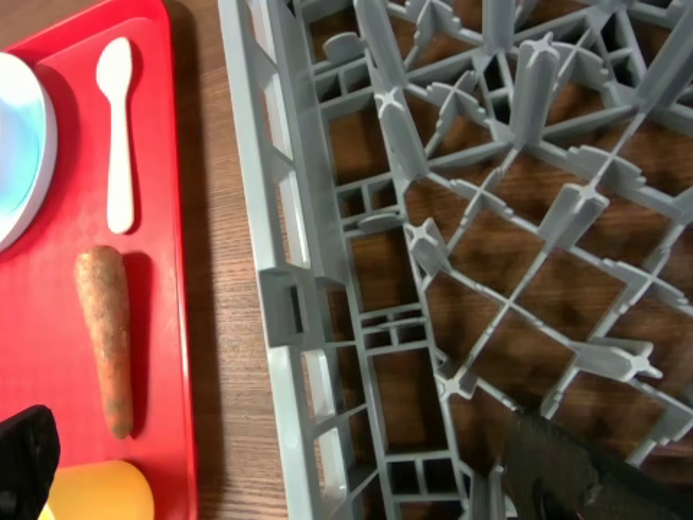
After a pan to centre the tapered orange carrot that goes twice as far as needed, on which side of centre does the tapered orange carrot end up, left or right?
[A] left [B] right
B
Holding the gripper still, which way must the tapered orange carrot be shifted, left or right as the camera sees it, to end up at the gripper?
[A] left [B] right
B
